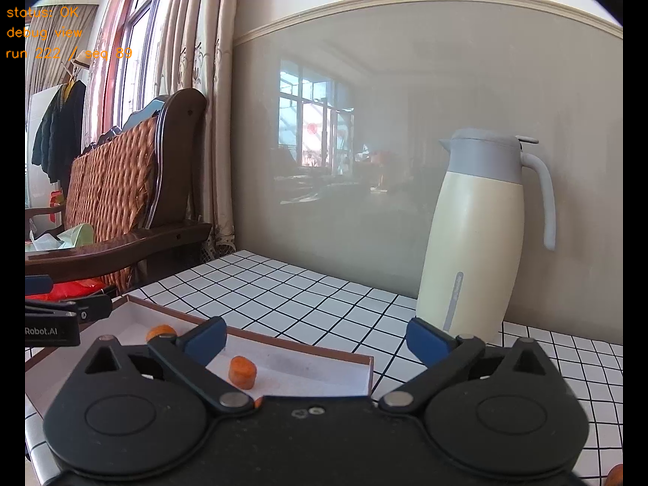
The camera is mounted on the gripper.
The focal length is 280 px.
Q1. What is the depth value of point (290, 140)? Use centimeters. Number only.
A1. 54.7

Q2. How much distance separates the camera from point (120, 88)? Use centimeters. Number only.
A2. 131.1

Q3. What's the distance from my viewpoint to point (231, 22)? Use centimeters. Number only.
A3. 49.7

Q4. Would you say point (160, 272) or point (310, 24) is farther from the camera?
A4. point (160, 272)

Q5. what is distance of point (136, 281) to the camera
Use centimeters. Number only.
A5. 56.3

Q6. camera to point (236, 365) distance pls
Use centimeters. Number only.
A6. 25.2

